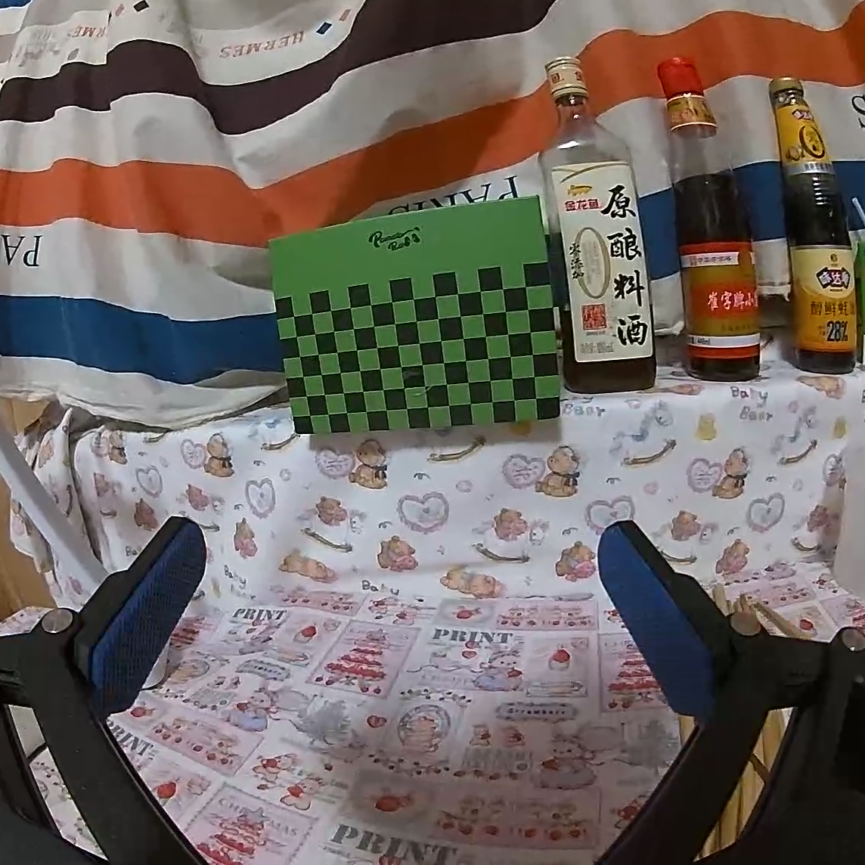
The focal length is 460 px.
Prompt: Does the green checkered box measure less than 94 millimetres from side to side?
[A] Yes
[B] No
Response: B

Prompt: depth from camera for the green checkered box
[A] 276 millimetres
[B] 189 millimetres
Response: A

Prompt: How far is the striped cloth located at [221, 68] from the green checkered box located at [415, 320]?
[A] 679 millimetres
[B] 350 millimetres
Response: B

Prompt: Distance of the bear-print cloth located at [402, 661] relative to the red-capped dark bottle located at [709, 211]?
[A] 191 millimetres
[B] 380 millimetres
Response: B

